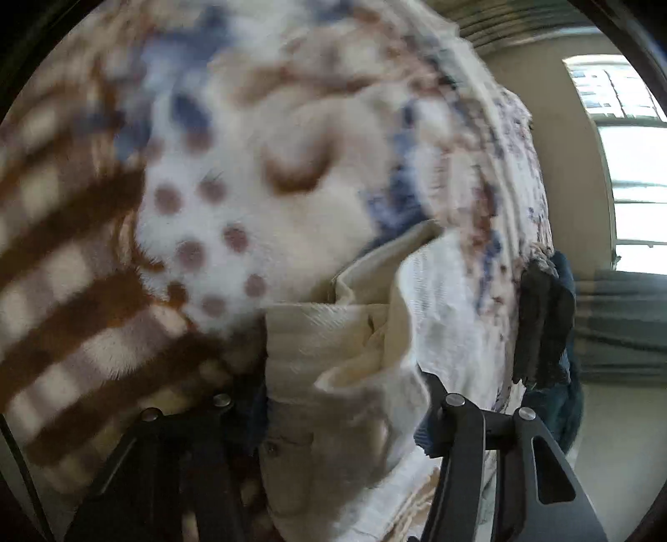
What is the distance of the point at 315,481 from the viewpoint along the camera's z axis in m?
0.10

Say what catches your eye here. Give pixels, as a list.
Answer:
- pants (333, 333)
- bright window (626, 166)

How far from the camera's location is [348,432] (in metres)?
0.10

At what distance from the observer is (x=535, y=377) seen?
1.234 ft
